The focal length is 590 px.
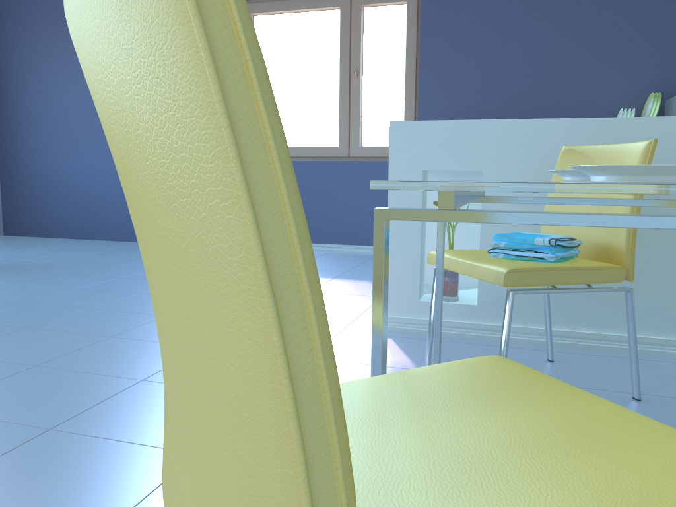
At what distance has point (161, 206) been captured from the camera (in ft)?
0.86

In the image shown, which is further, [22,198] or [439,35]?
[22,198]

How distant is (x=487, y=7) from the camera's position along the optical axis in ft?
13.4

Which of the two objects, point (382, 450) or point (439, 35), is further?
point (439, 35)

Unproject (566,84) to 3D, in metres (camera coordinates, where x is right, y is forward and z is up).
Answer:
(1.56, 3.98, 1.15)

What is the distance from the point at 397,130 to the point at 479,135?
298 mm

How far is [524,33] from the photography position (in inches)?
158

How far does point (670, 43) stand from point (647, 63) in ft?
0.56

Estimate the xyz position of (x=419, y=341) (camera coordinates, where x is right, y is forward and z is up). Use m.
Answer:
(0.30, 2.14, -0.32)

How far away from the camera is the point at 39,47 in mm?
5219

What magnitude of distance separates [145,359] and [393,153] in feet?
3.72

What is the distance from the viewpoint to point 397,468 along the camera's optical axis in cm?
45

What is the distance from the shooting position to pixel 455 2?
4.13m

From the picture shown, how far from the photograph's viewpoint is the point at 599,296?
2.03 metres

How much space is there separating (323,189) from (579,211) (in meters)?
3.03

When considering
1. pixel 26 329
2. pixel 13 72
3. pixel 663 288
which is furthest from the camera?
pixel 13 72

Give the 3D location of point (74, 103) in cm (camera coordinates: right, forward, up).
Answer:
(-233, 518, 133)

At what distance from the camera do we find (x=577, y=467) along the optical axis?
44cm

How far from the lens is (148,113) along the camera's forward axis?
0.23 meters

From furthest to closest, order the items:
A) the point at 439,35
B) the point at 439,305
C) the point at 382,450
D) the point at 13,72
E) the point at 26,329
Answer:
the point at 13,72, the point at 439,35, the point at 26,329, the point at 439,305, the point at 382,450

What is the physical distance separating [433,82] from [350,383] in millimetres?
3941

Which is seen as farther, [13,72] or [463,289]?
[13,72]

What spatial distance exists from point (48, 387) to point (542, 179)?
170 centimetres
